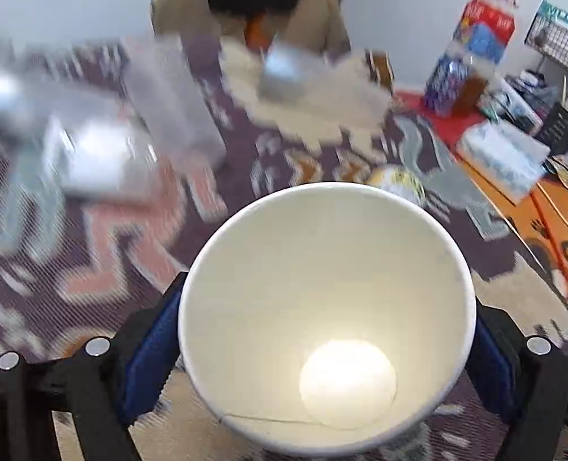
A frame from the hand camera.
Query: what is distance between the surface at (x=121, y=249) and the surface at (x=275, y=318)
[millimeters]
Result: Best guess: 208 millimeters.
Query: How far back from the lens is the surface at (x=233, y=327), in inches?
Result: That's 4.1 inches.
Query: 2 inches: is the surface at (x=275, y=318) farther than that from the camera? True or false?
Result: True
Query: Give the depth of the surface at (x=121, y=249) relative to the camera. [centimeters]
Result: It's roughly 27.2 centimeters from the lens.
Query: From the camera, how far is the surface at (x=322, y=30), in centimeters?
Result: Approximately 82.0 centimeters.
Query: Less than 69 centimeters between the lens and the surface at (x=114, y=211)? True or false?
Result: True
